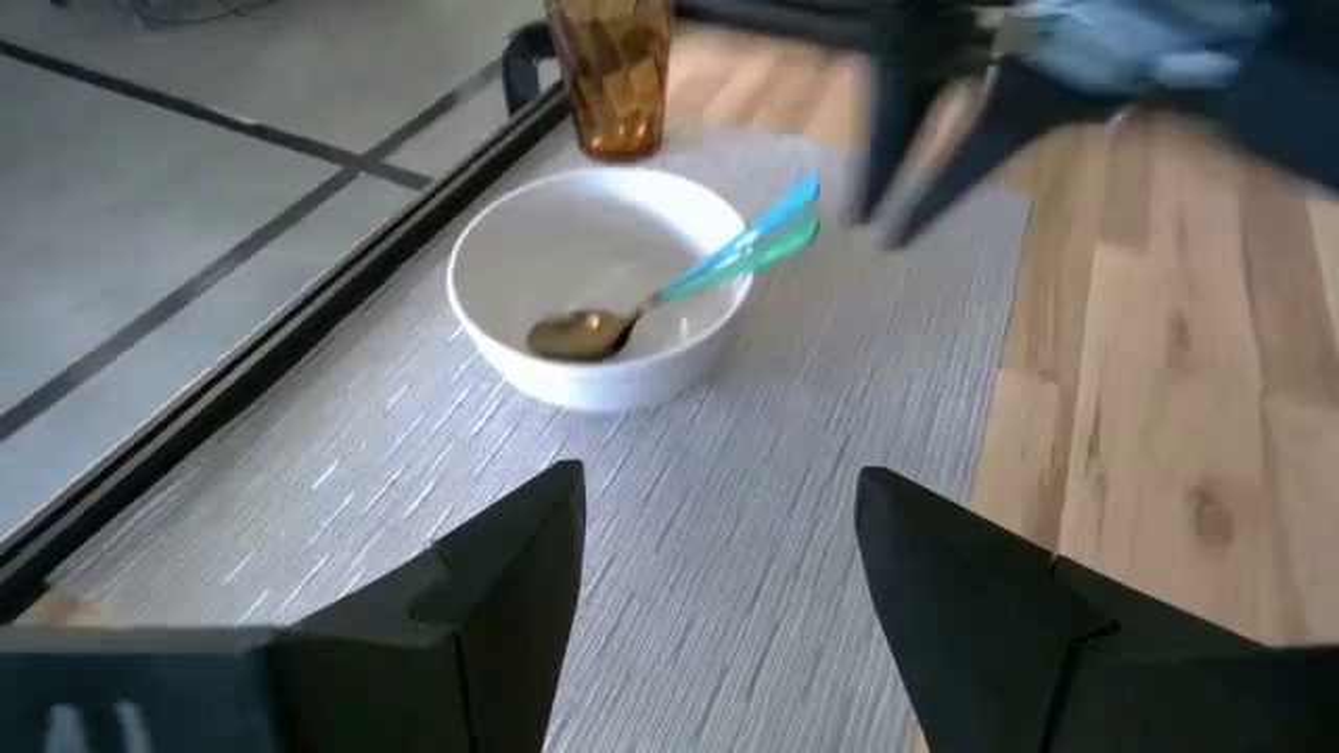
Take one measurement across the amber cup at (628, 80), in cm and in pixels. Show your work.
Real size: about 8.1 cm
Opposite edges: (563, 80), (666, 80)
Size in the image = 666 - 563 = 103 px
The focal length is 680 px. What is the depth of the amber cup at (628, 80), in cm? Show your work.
Depth = focal length * real size / size in the image = 680 * 8.1 / 103 = 53.5 cm
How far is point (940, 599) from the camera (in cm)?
8.0
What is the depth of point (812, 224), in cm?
34.4
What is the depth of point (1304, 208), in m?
0.516
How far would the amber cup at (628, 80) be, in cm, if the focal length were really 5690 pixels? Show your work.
Depth = focal length * real size / size in the image = 5690 * 8.1 / 103 = 447.5 cm
